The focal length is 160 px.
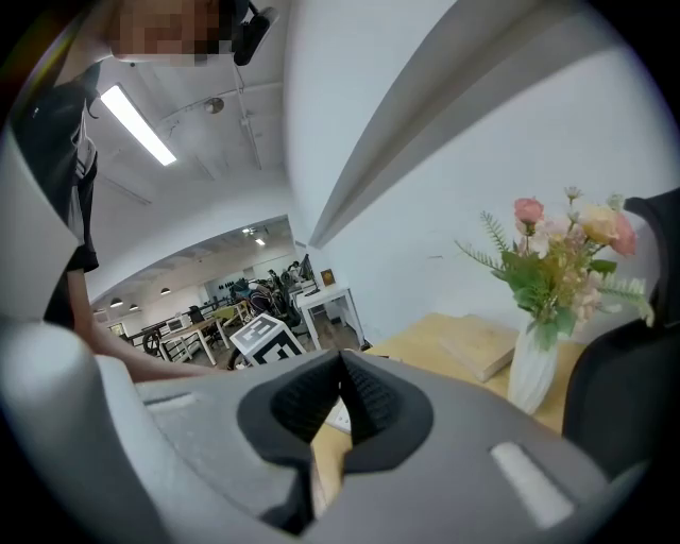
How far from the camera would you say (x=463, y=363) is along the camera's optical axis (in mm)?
318

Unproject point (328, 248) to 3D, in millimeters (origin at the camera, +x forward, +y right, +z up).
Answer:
(2141, -150, 314)

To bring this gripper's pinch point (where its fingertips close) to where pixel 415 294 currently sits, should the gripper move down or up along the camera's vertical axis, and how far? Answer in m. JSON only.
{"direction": "down", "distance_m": 0.066}

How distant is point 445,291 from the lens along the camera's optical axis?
1.870 feet

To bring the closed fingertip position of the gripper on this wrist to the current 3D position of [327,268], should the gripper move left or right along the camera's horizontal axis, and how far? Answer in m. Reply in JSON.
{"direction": "left", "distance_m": 0.193}

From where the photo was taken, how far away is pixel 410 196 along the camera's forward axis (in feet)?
1.918

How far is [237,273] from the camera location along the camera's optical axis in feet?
14.899

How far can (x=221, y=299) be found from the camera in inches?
173.85

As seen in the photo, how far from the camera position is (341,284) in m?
2.104

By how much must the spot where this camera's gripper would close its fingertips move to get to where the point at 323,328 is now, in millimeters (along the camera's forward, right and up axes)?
(2725, -294, -1007)

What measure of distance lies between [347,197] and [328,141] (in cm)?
41.5

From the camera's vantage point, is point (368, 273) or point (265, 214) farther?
point (265, 214)

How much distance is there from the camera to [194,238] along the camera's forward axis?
2.299 meters

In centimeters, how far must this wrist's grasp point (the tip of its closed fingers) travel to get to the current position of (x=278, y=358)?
11.2

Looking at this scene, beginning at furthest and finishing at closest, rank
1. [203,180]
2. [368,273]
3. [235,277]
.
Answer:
[235,277]
[203,180]
[368,273]

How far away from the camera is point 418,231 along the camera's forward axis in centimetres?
61.7

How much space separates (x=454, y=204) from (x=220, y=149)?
3.146 meters

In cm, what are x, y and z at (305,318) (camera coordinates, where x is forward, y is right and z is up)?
(171.7, -38.3, -52.3)

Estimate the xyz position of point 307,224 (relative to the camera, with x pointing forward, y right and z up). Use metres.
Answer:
(2.169, -0.453, 0.654)

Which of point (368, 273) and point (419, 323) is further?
point (368, 273)

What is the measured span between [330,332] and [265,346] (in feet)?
8.598

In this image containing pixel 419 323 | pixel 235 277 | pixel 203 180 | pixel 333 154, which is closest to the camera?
pixel 419 323

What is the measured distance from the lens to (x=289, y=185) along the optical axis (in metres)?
2.684

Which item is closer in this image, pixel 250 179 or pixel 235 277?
pixel 250 179

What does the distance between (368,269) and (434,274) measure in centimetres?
62.0

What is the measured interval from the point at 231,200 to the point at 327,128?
2.679 metres

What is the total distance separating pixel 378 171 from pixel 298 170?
4.429ft
